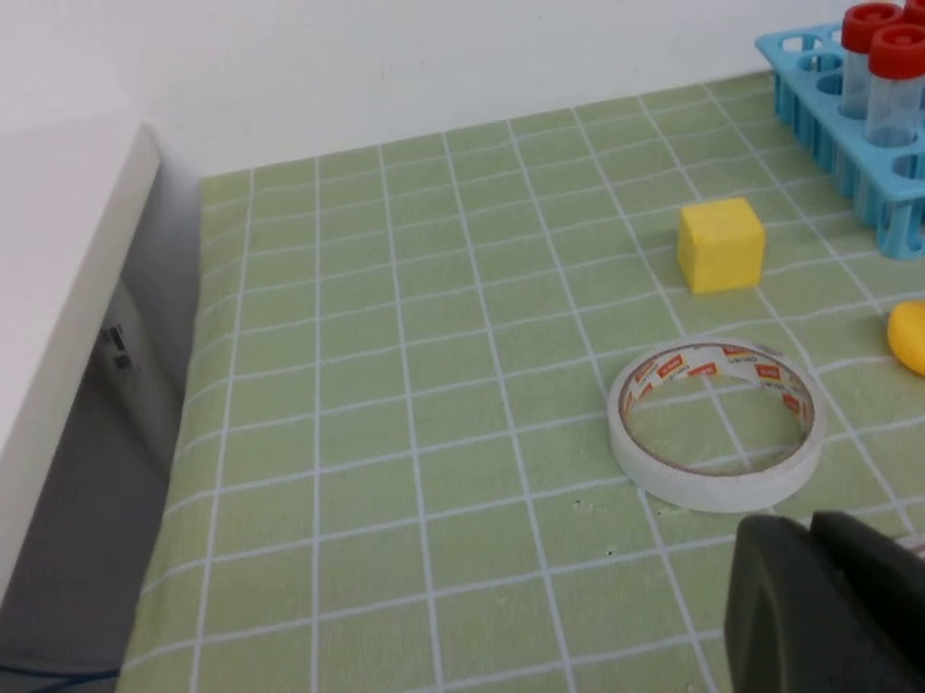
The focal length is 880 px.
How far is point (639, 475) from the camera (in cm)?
39.1
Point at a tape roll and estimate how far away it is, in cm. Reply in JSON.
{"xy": [698, 490], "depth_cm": 37.5}
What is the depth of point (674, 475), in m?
0.377
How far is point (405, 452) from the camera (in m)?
0.434
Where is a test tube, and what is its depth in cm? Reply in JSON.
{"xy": [862, 29], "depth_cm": 47.4}
